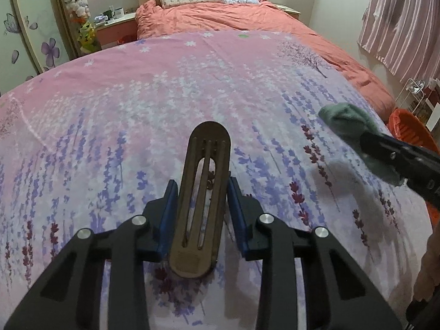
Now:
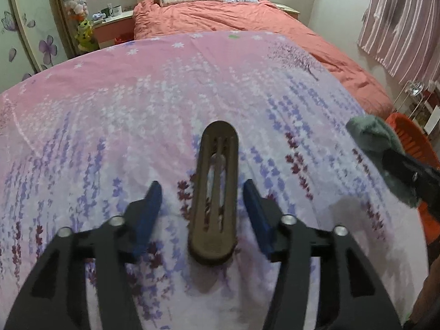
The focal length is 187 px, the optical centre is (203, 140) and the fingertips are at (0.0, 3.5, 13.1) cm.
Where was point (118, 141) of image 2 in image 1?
[140, 134]
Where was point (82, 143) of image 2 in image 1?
[100, 138]
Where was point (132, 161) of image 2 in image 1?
[157, 153]
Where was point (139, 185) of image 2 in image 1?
[165, 177]
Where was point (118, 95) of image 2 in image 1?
[135, 90]
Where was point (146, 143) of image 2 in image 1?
[169, 136]
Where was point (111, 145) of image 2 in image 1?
[132, 139]
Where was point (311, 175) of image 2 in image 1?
[328, 164]
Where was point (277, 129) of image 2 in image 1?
[294, 122]
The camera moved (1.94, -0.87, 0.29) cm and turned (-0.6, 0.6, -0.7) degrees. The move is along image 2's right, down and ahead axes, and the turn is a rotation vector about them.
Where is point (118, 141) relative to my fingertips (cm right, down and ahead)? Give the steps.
In image 1: (140, 134)
Lens distortion: too large to triangulate
Estimated depth ≈ 16.4 cm
Right of the camera ≈ -8.0 cm
Down from the camera ≈ 0.1 cm
Offset = (right, down, depth) - fingertips = (-8.0, 0.1, 16.4) - (0.0, 3.5, 13.1) = (-8.0, -3.4, 3.3) cm
Between the fingers? no
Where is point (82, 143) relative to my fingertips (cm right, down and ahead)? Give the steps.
In image 1: (100, 138)
Lens distortion: too large to triangulate
Estimated depth ≈ 16.1 cm
Right of the camera ≈ -12.3 cm
Down from the camera ≈ 0.3 cm
Offset = (right, down, depth) - fingertips = (-12.3, 0.3, 16.1) - (0.0, 3.5, 13.1) = (-12.3, -3.2, 3.0) cm
Between the fingers? no
